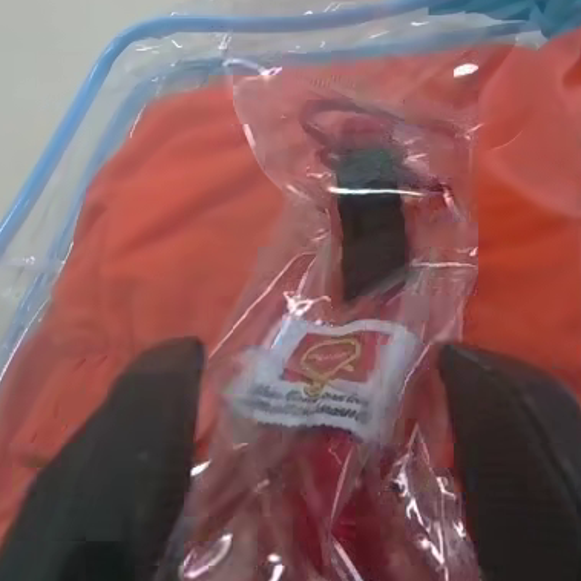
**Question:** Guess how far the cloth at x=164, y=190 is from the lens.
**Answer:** The estimated depth of the cloth at x=164, y=190 from the camera is 6.1 inches.

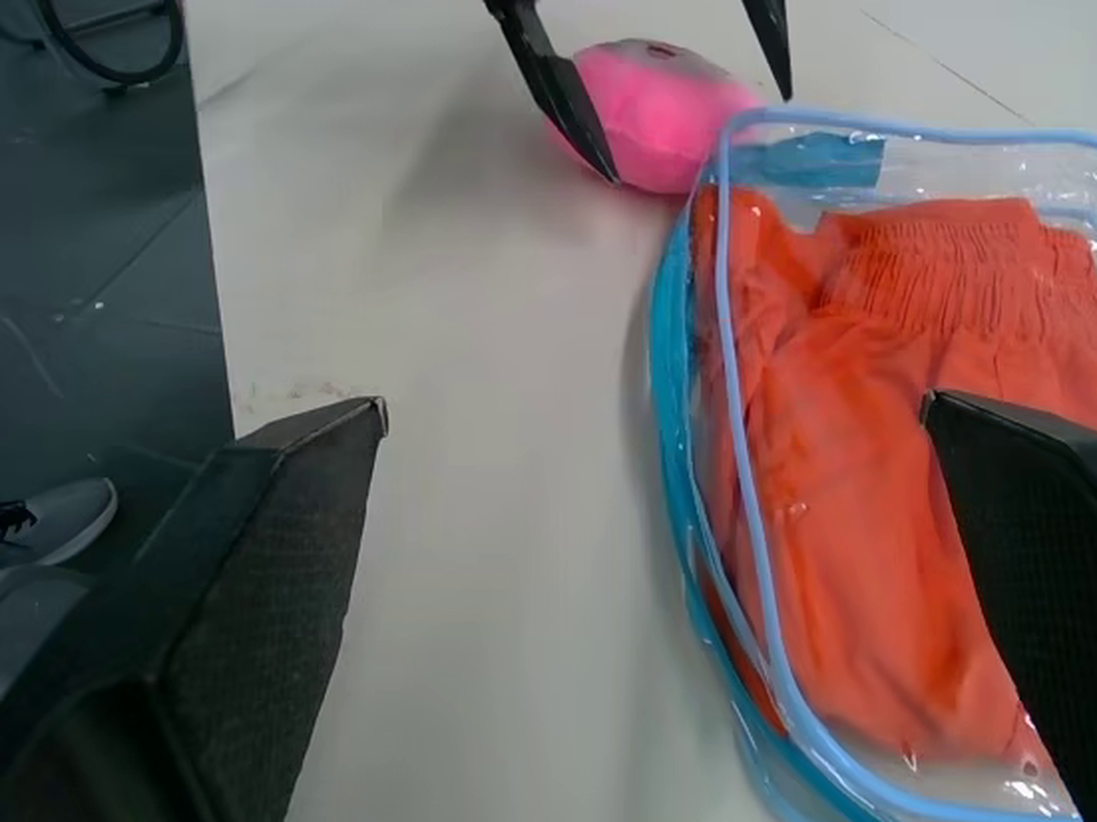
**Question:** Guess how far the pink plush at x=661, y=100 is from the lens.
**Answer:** The estimated depth of the pink plush at x=661, y=100 from the camera is 11.6 inches.

